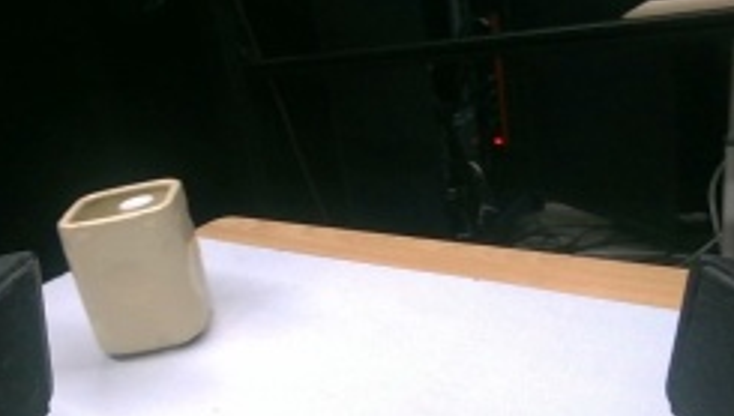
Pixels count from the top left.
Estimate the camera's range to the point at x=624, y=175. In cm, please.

Approx. 195.4 cm.

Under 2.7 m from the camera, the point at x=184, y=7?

Yes.

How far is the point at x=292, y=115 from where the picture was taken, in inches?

Approx. 65.4 in.

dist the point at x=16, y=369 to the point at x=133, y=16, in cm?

Approx. 151.2 cm.

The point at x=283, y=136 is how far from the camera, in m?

Approx. 1.690 m.

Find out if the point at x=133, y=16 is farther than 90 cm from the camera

Yes.

